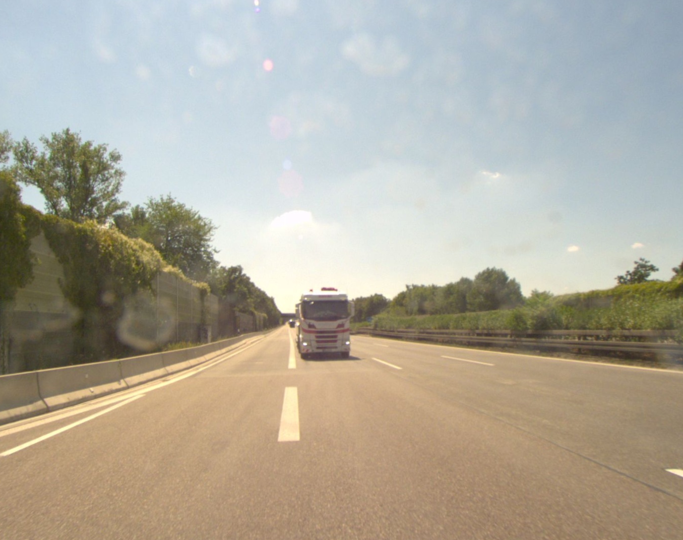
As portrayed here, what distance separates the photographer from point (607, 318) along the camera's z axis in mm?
18083

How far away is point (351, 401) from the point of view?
9809 mm

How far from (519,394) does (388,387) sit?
10.7 ft

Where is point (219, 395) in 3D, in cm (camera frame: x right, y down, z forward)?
(-320, 324, 1138)

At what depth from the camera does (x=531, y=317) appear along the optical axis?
916 inches

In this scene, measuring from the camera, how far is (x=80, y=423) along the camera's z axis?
819 cm

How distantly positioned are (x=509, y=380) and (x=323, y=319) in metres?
11.4

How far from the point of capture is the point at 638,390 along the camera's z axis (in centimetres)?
1038

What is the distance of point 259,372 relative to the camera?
17170 mm

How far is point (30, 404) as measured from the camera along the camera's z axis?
8487 mm

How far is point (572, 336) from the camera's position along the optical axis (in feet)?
69.2

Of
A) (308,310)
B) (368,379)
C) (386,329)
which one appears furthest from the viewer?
(386,329)

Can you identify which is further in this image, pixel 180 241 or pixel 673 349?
pixel 180 241

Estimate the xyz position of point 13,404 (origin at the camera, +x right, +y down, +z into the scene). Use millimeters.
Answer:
(-6219, 2527, 8099)

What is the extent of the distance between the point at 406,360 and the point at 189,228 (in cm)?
3008

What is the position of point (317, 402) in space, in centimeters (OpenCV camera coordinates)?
(-57, 297, 998)

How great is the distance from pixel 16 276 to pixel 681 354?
1816 cm

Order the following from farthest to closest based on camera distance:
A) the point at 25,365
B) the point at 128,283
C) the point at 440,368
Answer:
1. the point at 440,368
2. the point at 128,283
3. the point at 25,365

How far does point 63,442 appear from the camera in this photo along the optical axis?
6.72 metres

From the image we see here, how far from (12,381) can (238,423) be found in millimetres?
6141

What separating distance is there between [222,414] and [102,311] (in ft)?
26.9

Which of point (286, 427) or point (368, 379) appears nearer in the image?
point (286, 427)

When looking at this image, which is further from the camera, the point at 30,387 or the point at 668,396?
the point at 668,396
